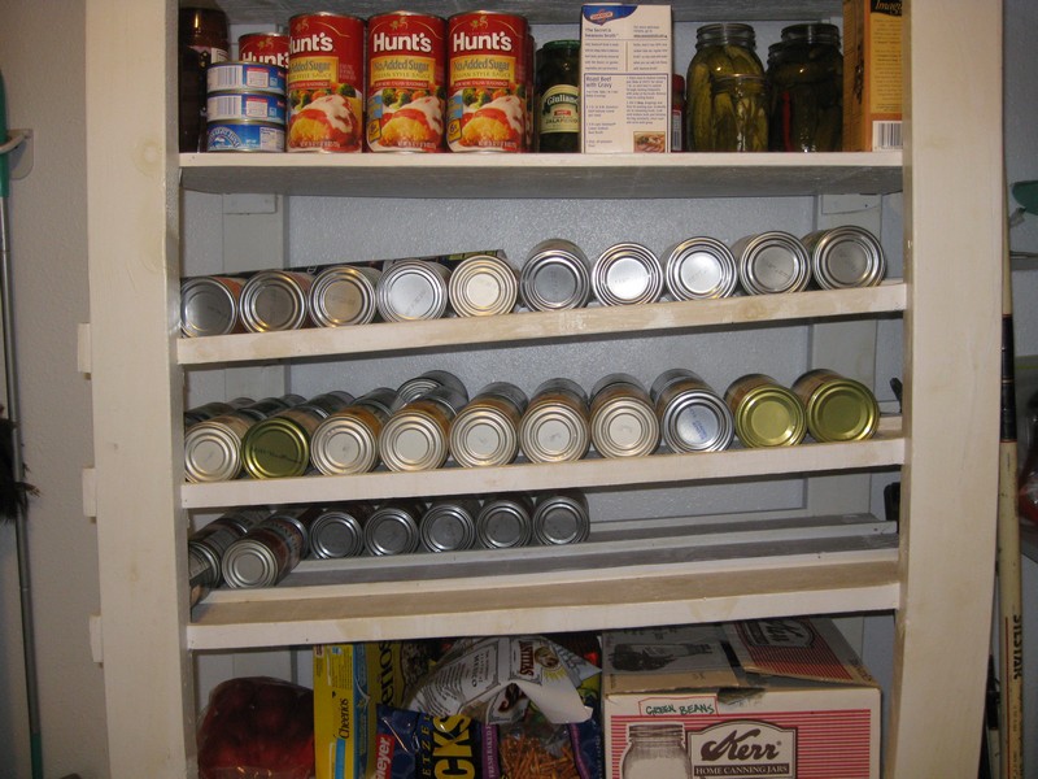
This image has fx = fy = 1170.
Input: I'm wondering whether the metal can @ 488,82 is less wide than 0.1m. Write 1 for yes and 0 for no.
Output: 1
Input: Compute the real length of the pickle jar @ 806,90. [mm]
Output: 144mm
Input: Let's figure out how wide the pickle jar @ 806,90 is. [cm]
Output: 8.4cm
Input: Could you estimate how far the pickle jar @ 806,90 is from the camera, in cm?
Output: 132.9cm
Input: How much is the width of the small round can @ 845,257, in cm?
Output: 7.1cm
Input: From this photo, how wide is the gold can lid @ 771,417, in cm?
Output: 7.7cm
